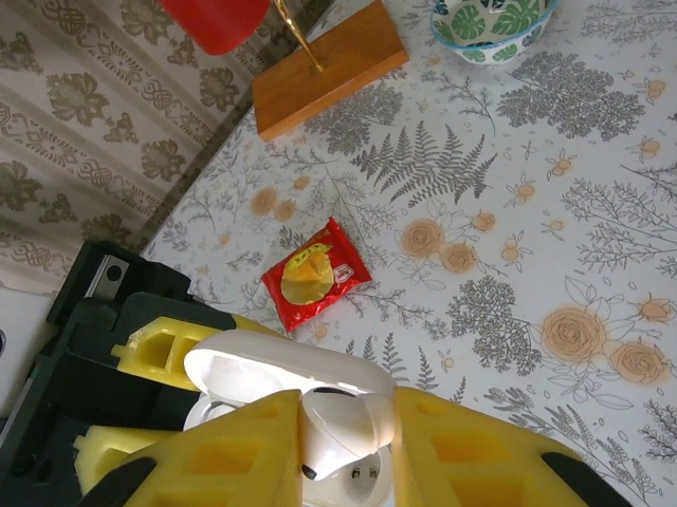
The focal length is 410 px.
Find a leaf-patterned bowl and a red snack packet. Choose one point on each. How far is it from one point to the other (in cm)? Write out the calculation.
Leaf-patterned bowl: pixel (492, 20), depth ≈ 43.9 cm
Red snack packet: pixel (316, 285), depth ≈ 40.4 cm
Offset across the image ≈ 33.7 cm
Depth offset = 43.9 - 40.4 = 3.5 cm
Total distance = √(offset across the image² + depth offset²) = √(33.7² + 3.5²) = 33.9 cm
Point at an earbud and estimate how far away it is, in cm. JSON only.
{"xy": [342, 423], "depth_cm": 7.9}
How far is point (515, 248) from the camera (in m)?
0.341
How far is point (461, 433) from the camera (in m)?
0.071
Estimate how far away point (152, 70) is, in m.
0.570
